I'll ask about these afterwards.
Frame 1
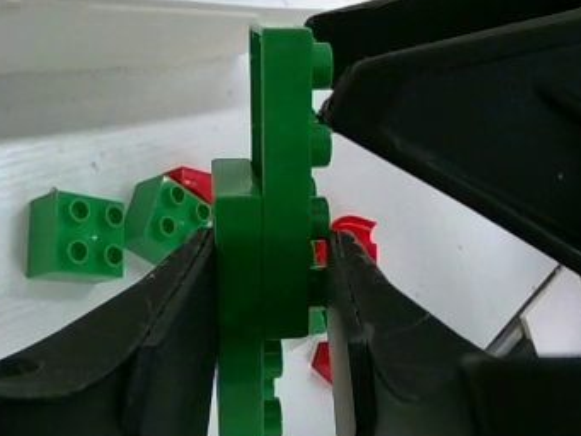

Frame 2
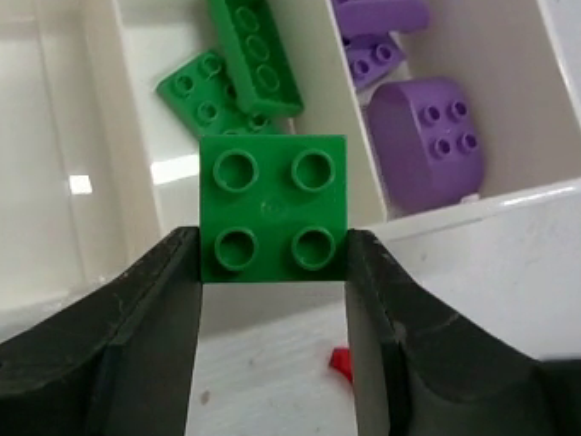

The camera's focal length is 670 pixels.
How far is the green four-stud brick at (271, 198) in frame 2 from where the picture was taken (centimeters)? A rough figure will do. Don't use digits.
Fourteen centimetres
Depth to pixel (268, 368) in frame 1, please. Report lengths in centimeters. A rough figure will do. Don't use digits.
Fifteen centimetres
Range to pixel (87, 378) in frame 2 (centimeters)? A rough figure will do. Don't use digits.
Seven centimetres
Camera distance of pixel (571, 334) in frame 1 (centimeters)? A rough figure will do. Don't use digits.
Seventy centimetres
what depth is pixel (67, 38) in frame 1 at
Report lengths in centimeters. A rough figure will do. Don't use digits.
Twenty-three centimetres
